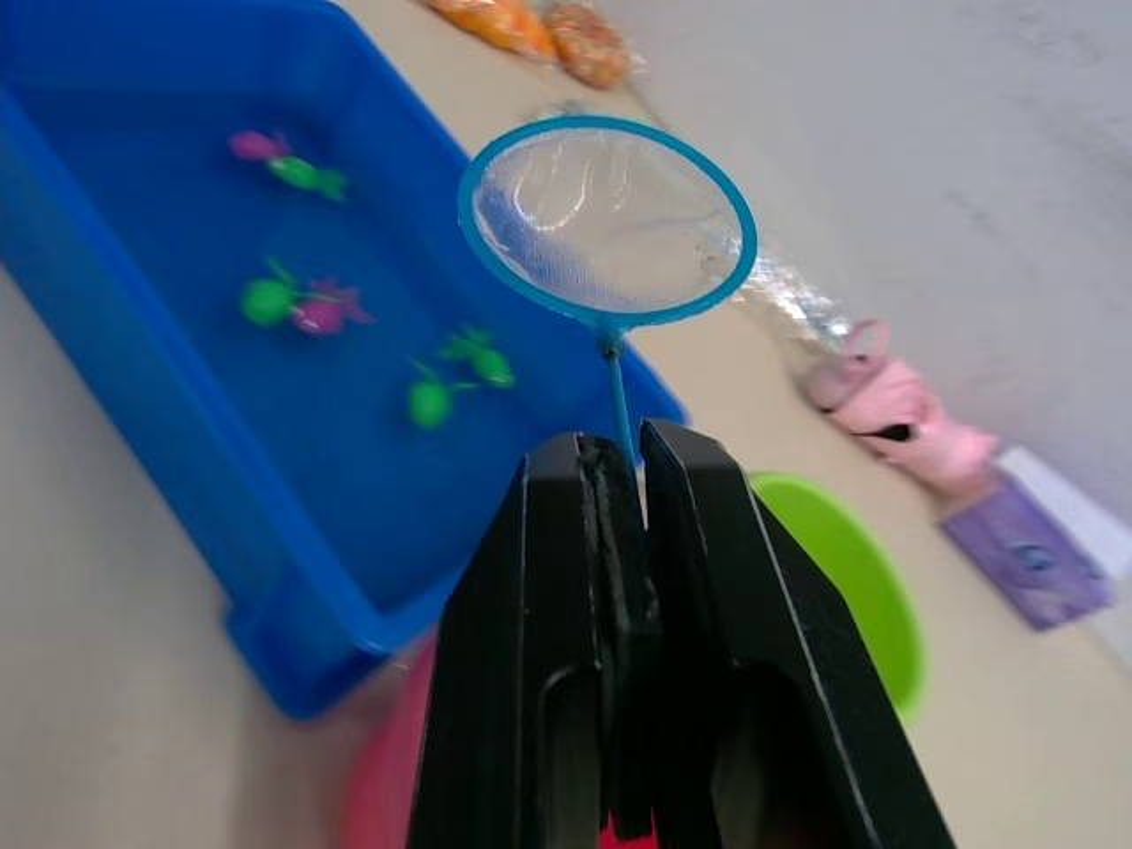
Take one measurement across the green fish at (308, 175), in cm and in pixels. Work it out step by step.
Real size ≈ 3.5 cm
Opposite edges: (270, 162), (343, 188)
Apparent size = √((343 − 270)² + (188 − 162)²) = 77 px
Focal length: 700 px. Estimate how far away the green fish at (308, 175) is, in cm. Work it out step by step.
Depth = focal length × real size ÷ apparent size = 700 × 3.5 ÷ 77 = 31.8 cm
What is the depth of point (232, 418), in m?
0.18
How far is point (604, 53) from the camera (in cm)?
61.2
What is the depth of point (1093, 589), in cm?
51.9
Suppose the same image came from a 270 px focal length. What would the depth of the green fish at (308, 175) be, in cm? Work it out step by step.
Depth = focal length × real size ÷ apparent size = 270 × 3.5 ÷ 77 = 12.3 cm
